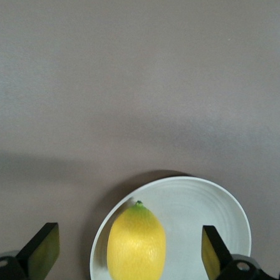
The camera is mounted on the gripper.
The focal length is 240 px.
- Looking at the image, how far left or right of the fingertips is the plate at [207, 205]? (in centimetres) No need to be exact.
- The side-to-side move that centers the gripper on the plate at [207, 205] is 8 cm to the right.
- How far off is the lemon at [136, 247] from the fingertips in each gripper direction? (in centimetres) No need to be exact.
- Seen from the gripper's frame, the fingertips reach the lemon at [136, 247] by moving 0 cm to the right, 4 cm down and 6 cm forward.
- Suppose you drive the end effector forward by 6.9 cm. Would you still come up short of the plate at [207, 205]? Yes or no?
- yes
